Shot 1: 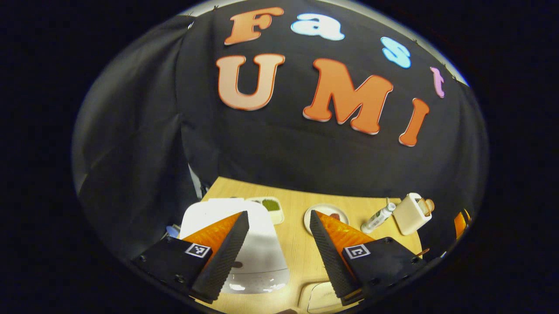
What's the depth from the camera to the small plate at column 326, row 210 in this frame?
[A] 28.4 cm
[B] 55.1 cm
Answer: B
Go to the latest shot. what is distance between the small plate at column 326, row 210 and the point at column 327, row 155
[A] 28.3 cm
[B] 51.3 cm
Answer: A
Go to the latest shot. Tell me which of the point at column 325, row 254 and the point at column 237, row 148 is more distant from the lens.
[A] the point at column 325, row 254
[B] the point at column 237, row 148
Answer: B
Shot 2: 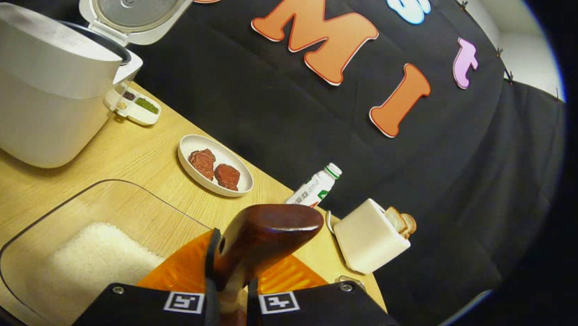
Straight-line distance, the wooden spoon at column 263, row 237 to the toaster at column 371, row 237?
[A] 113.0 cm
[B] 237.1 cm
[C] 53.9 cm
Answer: C
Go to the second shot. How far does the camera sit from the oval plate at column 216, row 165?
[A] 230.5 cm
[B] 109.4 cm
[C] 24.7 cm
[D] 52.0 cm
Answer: D
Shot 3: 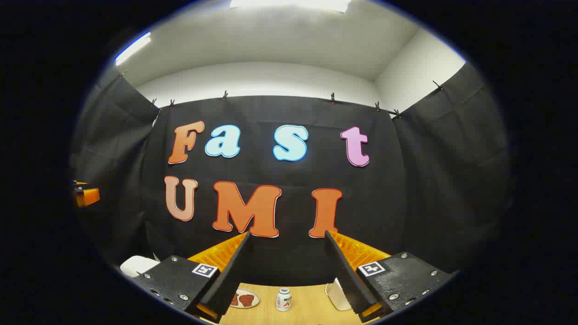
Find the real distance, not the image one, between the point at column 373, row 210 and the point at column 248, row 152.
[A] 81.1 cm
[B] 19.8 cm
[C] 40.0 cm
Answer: A
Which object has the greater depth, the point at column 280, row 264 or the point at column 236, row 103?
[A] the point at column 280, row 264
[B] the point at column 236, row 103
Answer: B
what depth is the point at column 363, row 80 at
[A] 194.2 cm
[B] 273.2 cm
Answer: A
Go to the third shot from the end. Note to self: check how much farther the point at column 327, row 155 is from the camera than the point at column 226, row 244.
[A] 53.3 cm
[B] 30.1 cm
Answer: A
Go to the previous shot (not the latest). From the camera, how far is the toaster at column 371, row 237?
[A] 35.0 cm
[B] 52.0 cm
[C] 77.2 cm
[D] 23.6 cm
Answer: B
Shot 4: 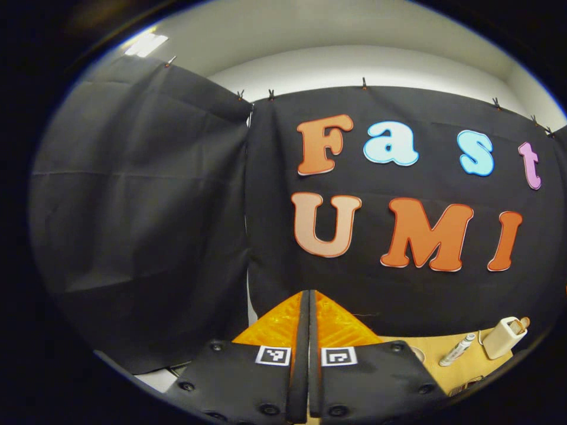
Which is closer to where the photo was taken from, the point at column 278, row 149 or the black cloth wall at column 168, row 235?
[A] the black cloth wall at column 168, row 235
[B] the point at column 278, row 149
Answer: A
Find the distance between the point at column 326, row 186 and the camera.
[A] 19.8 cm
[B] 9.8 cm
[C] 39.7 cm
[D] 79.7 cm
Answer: D
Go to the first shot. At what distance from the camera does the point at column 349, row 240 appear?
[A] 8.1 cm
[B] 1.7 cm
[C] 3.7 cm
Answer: A
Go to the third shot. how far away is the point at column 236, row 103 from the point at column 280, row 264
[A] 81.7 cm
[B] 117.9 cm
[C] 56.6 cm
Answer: B
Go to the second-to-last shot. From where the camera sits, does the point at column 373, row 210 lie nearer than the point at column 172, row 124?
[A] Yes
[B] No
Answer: A
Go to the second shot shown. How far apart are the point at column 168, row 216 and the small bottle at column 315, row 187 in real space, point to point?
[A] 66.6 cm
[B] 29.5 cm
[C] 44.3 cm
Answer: B
